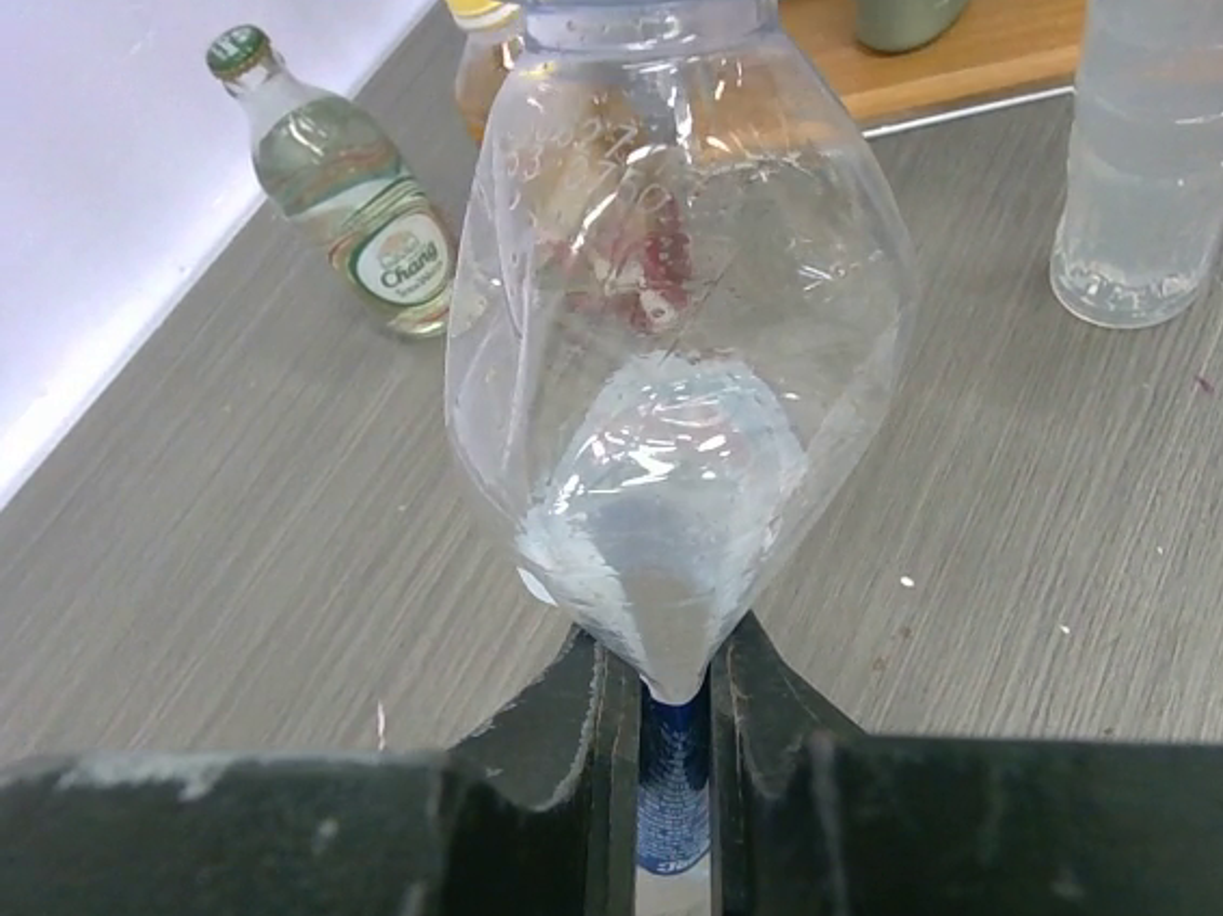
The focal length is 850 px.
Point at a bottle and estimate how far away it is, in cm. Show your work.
Pixel: (329, 167)
Opposite edges: (290, 218), (384, 134)
Size in the image = √((384 − 290)² + (218 − 134)²) = 126 px
True size ≈ 6.0 cm
Depth = focal length × true size ÷ size in the image = 850 × 6.0 ÷ 126 = 40.5 cm
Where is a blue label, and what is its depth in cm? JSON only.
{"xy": [675, 735], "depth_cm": 11.8}
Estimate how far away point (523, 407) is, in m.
0.10
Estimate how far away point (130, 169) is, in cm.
54.6
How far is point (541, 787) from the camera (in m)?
0.07
